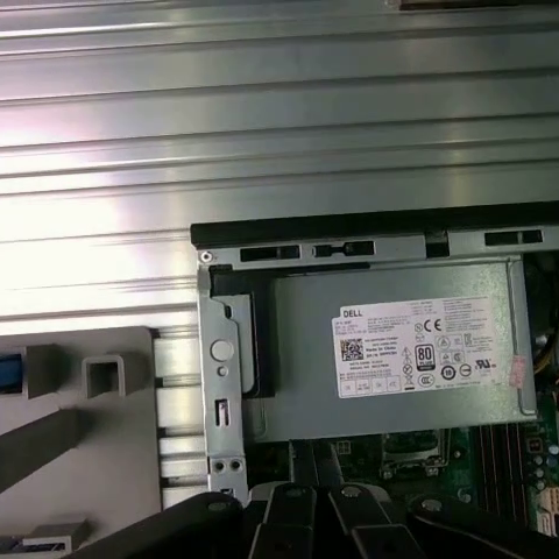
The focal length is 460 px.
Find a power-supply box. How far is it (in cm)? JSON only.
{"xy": [400, 342], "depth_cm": 21.6}
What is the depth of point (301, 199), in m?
0.381
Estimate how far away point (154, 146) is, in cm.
38.2
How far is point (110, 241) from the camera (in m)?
0.377
